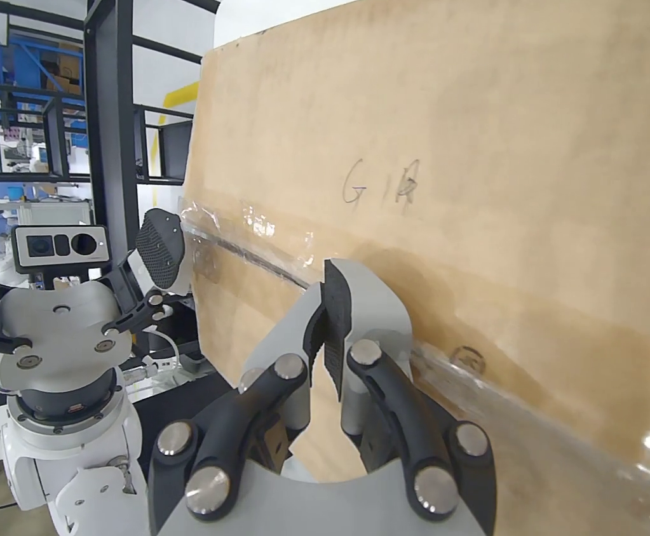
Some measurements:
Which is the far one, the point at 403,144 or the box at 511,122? The point at 403,144
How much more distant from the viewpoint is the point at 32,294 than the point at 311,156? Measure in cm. 4.1cm
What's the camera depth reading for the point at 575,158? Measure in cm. 7.2cm
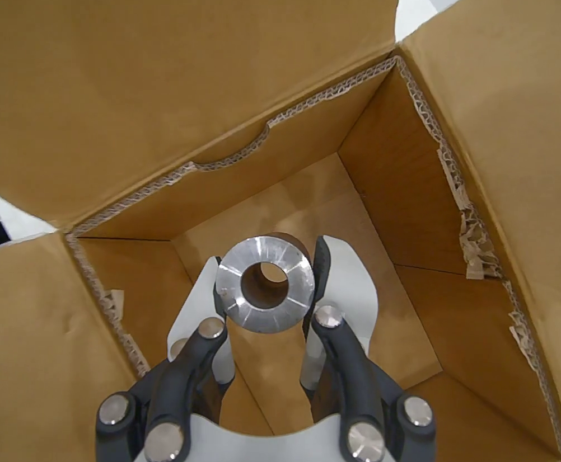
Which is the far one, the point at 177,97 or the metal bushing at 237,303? The point at 177,97
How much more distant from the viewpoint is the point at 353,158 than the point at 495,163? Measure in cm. 12.8cm
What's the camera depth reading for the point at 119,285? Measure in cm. 18.1cm
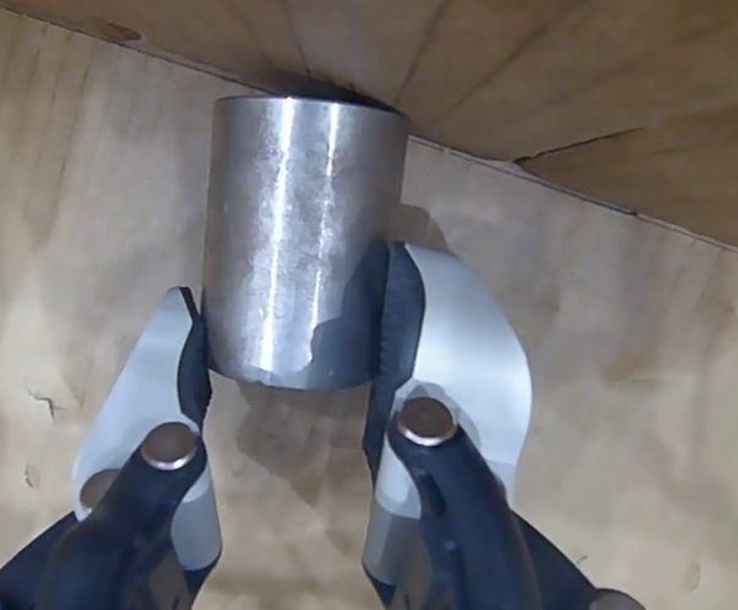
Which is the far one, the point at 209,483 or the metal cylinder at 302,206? The metal cylinder at 302,206
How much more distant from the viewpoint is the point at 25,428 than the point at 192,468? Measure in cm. 7.0cm
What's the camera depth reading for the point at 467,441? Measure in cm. 8.8cm
